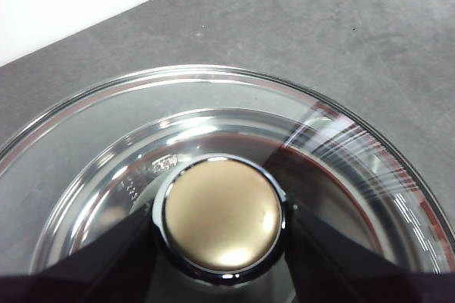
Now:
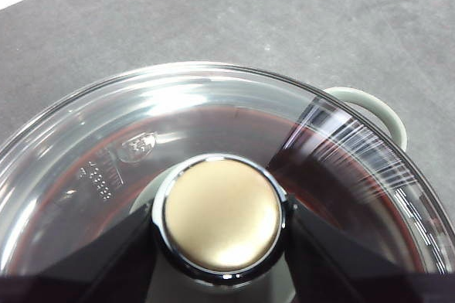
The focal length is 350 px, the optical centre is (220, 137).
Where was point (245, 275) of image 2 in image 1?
moved
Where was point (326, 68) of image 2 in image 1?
hidden
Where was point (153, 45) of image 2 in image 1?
hidden
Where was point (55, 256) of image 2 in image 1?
hidden
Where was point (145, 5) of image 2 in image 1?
[165, 43]
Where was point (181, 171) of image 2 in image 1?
moved
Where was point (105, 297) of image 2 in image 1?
on the gripper
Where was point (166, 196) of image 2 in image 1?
moved
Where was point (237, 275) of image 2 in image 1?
moved
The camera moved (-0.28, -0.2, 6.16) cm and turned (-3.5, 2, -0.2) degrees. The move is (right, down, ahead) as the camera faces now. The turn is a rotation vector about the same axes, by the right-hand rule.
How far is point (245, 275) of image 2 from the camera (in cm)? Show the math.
In image 1: it moved, so can't triangulate
Depth: about 10.1 cm
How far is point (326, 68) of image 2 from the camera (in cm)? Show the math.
In image 1: hidden, so can't triangulate
Depth: about 43.4 cm
